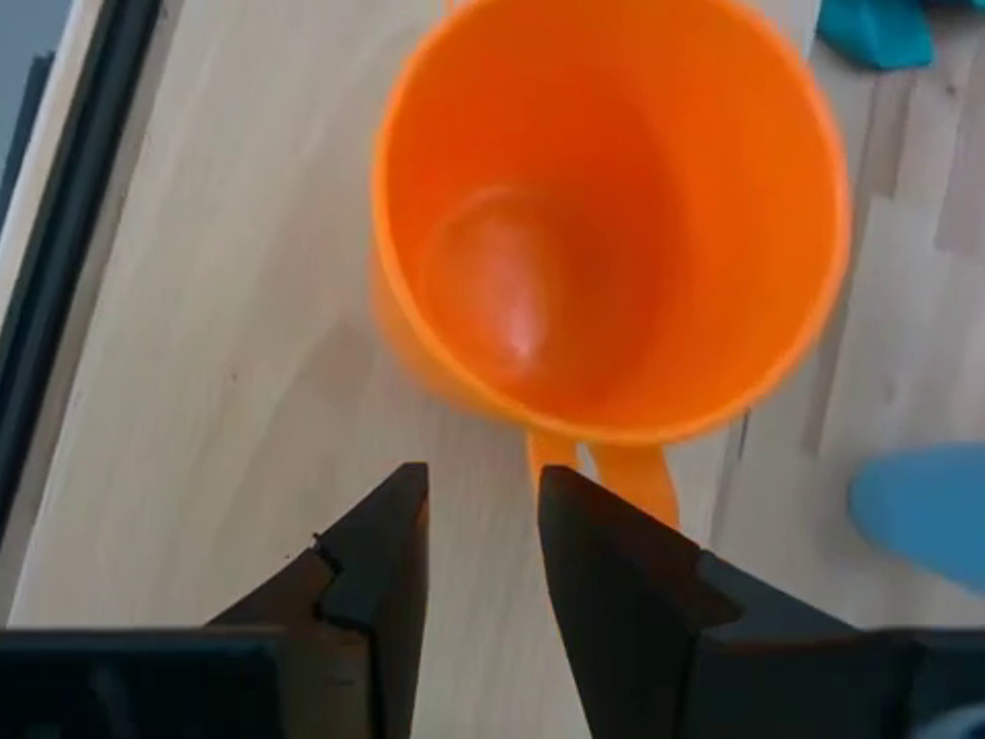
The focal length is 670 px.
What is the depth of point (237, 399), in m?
0.196
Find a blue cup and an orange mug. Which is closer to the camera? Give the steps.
Blue cup: at (965, 506), depth ~ 28.6 cm
Orange mug: at (610, 183), depth ~ 16.2 cm
Compare the depths: 16.2 < 28.6
Closer: orange mug
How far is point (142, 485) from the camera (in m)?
0.194
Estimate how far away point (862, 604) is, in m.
0.365
